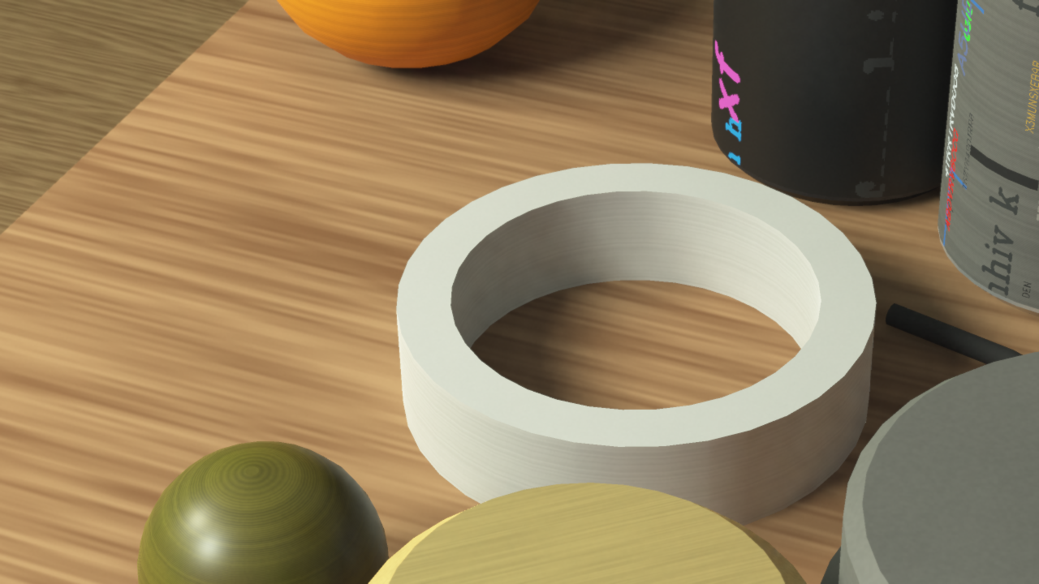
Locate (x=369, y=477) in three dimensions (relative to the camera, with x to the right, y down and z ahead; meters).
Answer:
(-0.030, 0.038, 0.482)

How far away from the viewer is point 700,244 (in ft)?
1.721

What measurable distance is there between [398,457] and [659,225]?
0.272 ft

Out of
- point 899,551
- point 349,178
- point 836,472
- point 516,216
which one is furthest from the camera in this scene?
point 349,178

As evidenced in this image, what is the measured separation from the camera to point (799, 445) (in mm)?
464

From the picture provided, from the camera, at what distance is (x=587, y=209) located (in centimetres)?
52.2

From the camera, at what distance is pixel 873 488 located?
0.266m

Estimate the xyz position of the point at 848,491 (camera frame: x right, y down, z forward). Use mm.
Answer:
(37, 22, 269)

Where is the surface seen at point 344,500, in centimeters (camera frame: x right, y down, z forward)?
(-3.1, 3.7, 41.8)

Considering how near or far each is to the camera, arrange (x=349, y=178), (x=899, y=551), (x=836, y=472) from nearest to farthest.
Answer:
(x=899, y=551), (x=836, y=472), (x=349, y=178)

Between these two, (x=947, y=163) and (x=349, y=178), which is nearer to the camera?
(x=947, y=163)

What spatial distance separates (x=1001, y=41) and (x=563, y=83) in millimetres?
147

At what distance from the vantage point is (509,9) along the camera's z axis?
0.586m

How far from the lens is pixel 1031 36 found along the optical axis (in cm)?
47.9

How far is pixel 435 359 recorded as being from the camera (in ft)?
1.555

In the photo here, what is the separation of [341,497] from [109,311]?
13.2cm

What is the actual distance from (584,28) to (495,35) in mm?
41

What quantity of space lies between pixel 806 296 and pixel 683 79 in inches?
4.60

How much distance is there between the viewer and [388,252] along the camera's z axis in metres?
0.546

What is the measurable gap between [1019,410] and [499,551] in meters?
0.063

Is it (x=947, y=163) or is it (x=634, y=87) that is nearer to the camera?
(x=947, y=163)

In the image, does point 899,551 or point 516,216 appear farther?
point 516,216

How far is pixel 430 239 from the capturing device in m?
0.508
